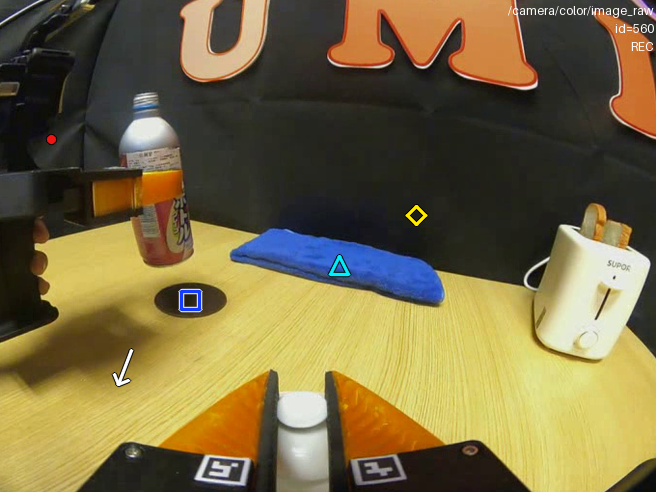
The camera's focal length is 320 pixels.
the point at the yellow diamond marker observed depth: 56 cm
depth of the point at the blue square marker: 38 cm
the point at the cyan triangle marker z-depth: 51 cm
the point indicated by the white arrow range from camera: 21 cm
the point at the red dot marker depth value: 65 cm
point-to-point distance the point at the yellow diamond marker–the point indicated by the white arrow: 54 cm
